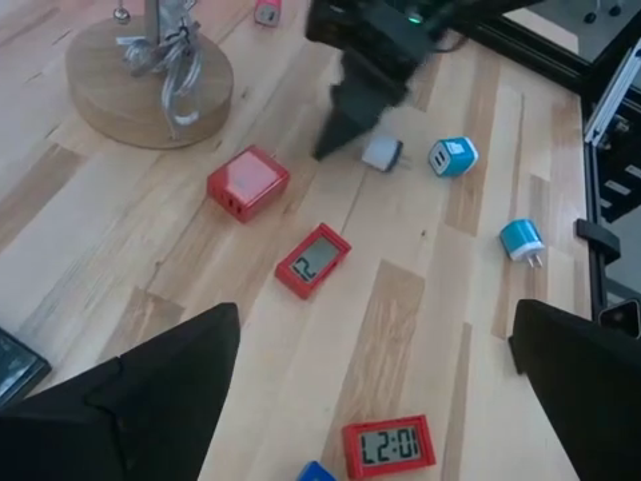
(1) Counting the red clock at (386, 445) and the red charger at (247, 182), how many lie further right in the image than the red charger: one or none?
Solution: one
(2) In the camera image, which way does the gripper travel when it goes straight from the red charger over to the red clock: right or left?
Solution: right
